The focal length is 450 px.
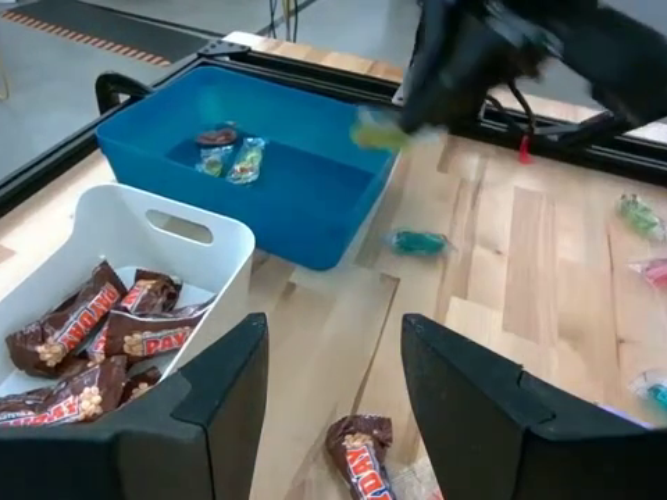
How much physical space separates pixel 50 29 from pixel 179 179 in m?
3.318

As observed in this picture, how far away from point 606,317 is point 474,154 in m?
0.248

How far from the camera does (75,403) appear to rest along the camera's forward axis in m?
0.244

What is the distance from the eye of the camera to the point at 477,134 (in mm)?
587

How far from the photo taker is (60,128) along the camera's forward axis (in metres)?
2.029

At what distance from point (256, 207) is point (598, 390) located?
290mm

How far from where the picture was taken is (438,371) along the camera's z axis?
0.281 ft

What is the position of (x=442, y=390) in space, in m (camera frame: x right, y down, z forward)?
(0.020, 0.026, 0.084)

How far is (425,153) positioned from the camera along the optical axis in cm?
55.3

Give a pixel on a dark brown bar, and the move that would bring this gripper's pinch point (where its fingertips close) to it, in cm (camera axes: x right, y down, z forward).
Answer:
(364,459), offset (1.7, 9.9, 14.7)

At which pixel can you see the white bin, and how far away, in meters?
(174, 228), 0.350 meters

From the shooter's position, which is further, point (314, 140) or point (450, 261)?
point (314, 140)

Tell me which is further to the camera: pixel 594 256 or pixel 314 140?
pixel 314 140

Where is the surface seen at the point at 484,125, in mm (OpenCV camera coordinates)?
(188, -156, 582)

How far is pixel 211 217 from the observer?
1.007ft

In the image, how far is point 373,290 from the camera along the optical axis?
384 mm

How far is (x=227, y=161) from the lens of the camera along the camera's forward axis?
476mm

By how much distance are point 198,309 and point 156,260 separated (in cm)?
7.0

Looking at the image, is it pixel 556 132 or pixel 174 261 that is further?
pixel 556 132
